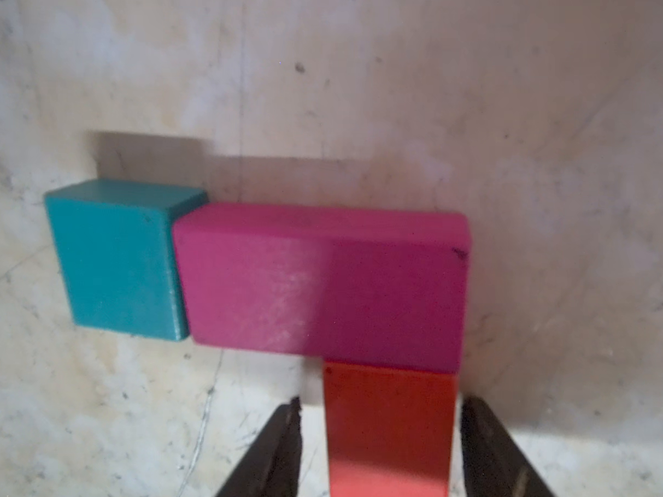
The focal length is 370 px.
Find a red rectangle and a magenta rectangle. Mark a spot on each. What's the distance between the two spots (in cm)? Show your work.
Red rectangle: pixel (386, 457), depth ≈ 8.7 cm
Magenta rectangle: pixel (326, 287), depth ≈ 7.6 cm
Difference in the image plane ≈ 4.1 cm
Depth difference = 8.7 - 7.6 = 1.1 cm
Total distance = √(difference in the image plane² + depth difference²) = √(4.1² + 1.1²) = 4.2 cm
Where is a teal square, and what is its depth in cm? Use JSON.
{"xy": [121, 261], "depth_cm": 8.1}
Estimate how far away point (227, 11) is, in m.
0.076
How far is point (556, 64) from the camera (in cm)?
7.1
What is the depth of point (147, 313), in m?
0.085
